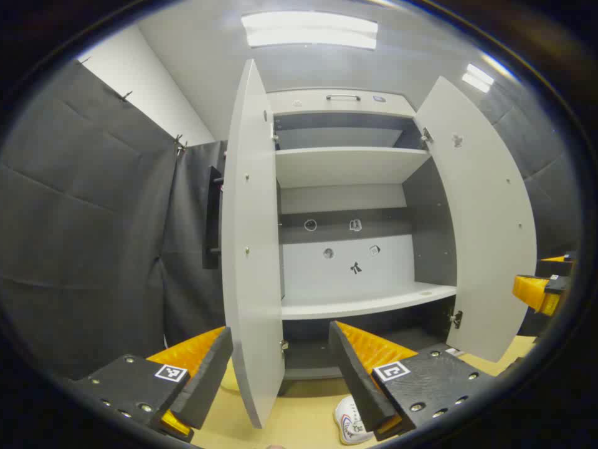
Seen from the camera, the spot at pixel (360, 311) lies at a depth of 36.7 cm.
The estimated depth of the spot at pixel (347, 116) from the camera is 62.2 cm.
From where the picture was taken, the spot at pixel (393, 281) is about 63.9 cm away.
The distance from the camera to the spot at pixel (304, 352) is 49.0 cm.
The distance of the spot at pixel (425, 108) from the spot at pixel (304, 352) is about 98.8 cm.
